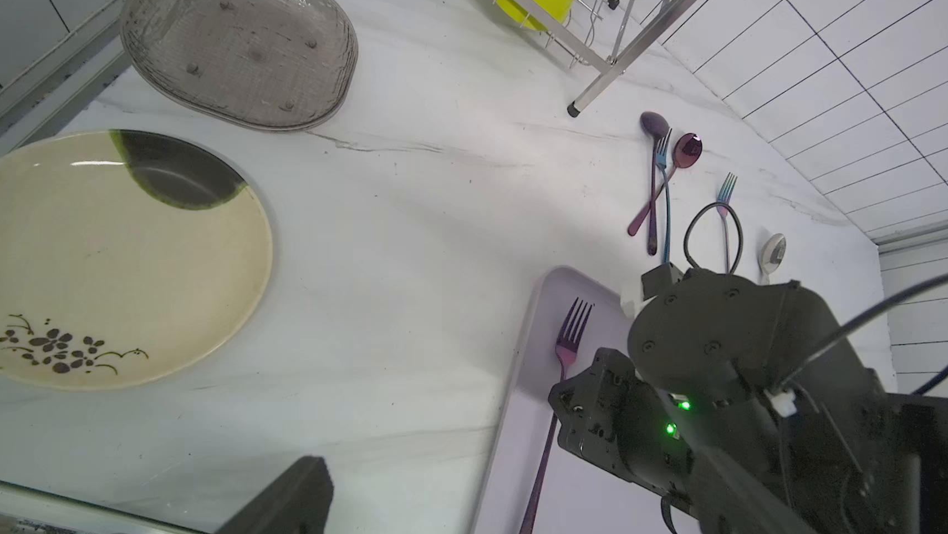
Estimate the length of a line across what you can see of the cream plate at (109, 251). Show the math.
Real span ~ 14.8 cm
Opposite edges: (108, 131), (108, 388)
Span in pixels = 388 - 131 = 257 px
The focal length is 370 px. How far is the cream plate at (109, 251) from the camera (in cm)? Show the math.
Distance = focal length * real span / span in pixels = 370 * 14.8 / 257 = 21.3 cm
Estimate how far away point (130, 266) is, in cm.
23.1
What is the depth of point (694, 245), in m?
0.510
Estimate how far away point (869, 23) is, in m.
0.497
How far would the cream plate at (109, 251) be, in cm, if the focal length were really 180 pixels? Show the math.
Distance = focal length * real span / span in pixels = 180 * 14.8 / 257 = 10.4 cm
